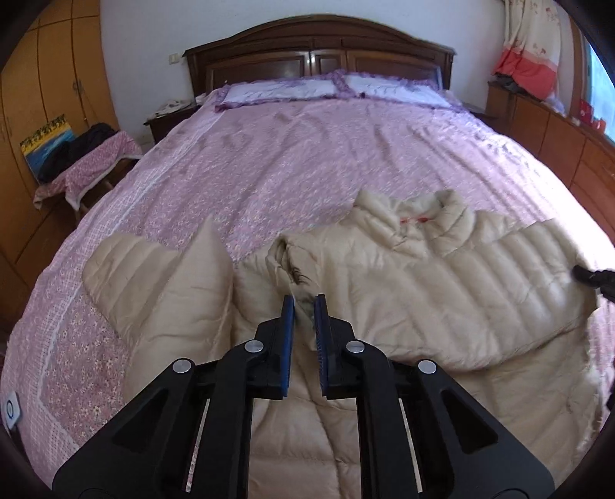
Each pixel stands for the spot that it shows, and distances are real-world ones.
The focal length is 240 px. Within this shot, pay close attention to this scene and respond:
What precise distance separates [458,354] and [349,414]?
10.0 centimetres

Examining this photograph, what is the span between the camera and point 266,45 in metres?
1.19

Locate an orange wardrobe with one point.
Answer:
(46, 96)

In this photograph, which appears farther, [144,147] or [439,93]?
[144,147]

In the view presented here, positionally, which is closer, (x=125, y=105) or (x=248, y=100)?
(x=248, y=100)

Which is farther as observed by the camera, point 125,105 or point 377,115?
point 125,105

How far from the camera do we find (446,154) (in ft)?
1.68

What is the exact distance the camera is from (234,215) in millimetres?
355

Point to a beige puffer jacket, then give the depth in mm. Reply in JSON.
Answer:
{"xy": [404, 299], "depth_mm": 195}

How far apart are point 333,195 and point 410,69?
66.72 inches

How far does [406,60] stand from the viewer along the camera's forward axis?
4.004ft

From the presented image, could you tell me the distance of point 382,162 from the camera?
46.6cm

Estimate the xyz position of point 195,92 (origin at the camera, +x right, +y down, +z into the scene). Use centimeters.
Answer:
(-83.0, -117.4, 138.5)

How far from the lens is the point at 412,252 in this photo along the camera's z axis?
0.24 metres

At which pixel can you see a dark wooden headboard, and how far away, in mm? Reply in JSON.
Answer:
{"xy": [319, 50], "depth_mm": 1227}

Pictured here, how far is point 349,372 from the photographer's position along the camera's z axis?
0.07 meters

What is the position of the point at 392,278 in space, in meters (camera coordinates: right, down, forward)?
(0.086, 0.033, 0.215)

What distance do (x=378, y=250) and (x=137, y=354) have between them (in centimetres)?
24.9

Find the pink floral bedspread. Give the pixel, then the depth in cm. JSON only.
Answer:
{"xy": [308, 154], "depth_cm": 50.7}

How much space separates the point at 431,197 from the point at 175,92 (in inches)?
77.82

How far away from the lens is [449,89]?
4.553ft
